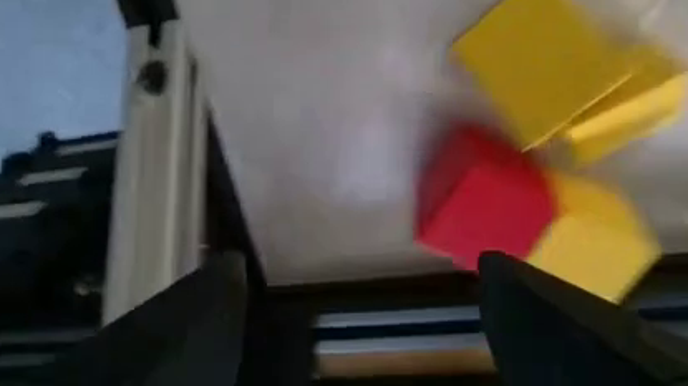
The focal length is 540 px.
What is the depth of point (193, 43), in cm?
17.7
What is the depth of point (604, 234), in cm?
15.9
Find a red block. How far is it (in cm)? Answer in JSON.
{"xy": [483, 202], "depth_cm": 16.0}
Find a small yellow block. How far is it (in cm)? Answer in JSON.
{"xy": [597, 247], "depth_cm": 16.2}
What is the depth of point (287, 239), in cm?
21.2
